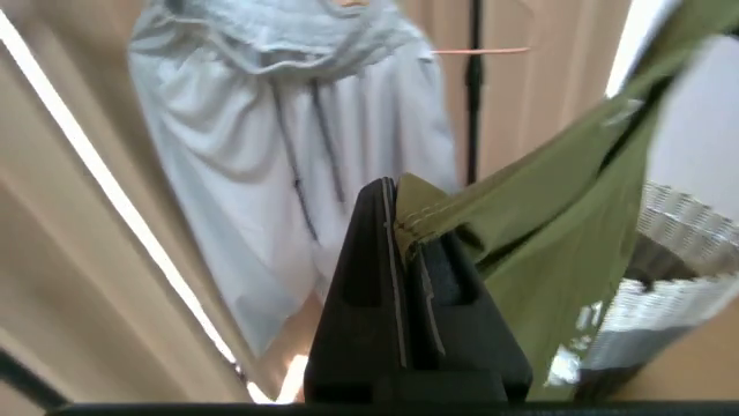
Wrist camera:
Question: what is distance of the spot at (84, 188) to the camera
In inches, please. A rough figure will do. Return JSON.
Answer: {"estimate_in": 20}

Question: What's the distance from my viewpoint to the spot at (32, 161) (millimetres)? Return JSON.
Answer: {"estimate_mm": 476}

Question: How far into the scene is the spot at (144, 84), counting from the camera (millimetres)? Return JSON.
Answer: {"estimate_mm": 473}

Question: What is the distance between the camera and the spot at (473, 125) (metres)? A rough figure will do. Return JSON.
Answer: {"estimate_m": 0.64}

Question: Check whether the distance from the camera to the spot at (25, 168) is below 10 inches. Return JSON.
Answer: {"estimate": false}

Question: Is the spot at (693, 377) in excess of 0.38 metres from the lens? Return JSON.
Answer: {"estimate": true}

